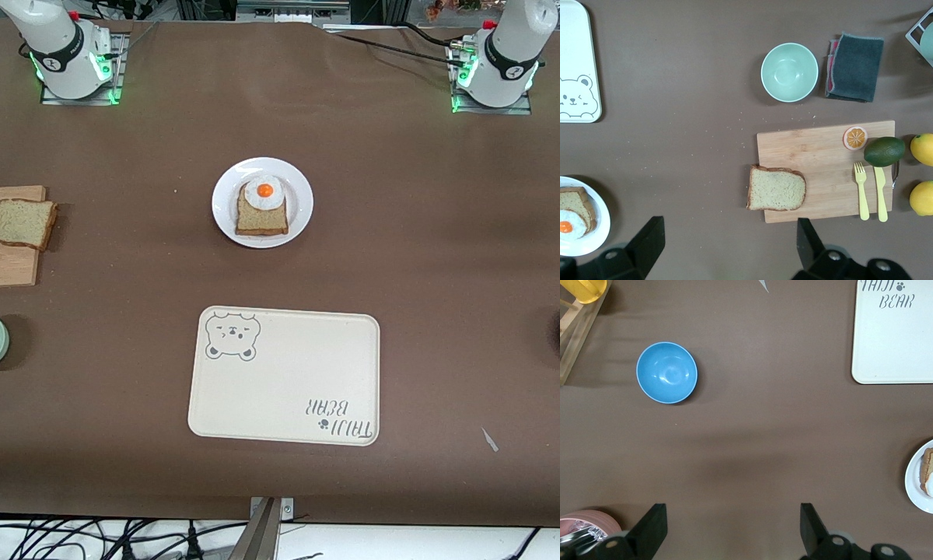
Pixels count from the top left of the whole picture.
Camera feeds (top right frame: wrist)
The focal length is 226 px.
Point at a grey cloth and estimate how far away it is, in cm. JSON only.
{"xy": [856, 67], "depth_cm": 50.3}
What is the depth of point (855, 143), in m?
0.542
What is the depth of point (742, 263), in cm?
63.7
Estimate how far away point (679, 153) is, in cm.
57.1
